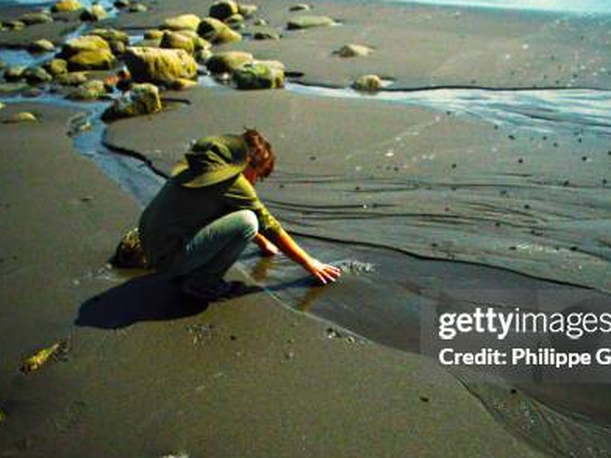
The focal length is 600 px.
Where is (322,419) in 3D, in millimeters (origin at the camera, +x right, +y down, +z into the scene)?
(105, 1128, 3518)

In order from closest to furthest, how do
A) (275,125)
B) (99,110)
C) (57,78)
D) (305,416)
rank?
(305,416) < (275,125) < (99,110) < (57,78)

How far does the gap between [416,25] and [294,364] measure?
42.1 ft

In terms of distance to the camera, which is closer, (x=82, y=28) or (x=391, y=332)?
(x=391, y=332)

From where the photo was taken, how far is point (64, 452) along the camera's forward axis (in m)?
3.36

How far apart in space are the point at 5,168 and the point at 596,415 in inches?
290

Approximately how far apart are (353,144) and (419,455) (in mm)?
5235

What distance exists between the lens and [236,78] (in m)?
10.9

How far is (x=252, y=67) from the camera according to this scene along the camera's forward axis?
429 inches

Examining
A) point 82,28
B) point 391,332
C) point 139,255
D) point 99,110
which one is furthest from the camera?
point 82,28

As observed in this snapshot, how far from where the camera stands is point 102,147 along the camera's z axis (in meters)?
8.59

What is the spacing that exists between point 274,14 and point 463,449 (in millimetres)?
17277

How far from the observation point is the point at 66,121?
973 centimetres

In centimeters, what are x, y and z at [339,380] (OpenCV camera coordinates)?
(23, 98, 385)

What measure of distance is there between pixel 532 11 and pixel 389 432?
587 inches

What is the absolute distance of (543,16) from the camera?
14828mm

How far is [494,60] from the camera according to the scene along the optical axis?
1134 centimetres

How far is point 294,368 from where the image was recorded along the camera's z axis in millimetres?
3994

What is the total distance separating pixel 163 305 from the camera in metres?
4.77

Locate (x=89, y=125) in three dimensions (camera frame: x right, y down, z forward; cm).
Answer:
(-338, -162, 953)

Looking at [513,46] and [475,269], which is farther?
[513,46]

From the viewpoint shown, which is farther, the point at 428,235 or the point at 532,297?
the point at 428,235

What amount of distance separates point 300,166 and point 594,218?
11.3ft
